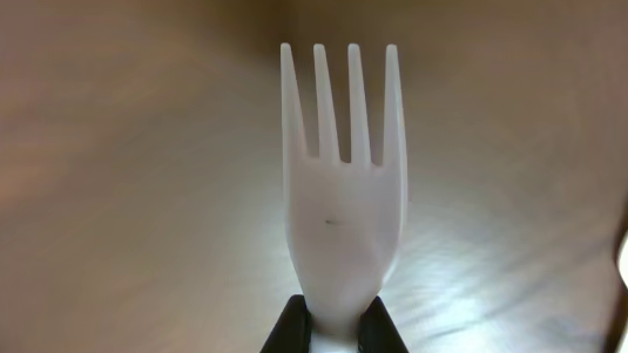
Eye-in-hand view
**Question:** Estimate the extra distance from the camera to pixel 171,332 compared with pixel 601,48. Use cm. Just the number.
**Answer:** 6.3

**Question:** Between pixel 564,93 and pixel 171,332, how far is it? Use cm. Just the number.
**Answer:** 22.3

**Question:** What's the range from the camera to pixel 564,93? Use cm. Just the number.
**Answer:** 15.1

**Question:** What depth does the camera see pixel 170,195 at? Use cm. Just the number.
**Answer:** 18.4

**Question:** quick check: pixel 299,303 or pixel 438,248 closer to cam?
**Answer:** pixel 299,303

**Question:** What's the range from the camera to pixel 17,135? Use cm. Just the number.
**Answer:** 18.3

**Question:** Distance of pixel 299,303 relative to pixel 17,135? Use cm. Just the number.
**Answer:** 17.3

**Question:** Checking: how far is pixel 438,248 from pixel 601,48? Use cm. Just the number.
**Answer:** 10.6

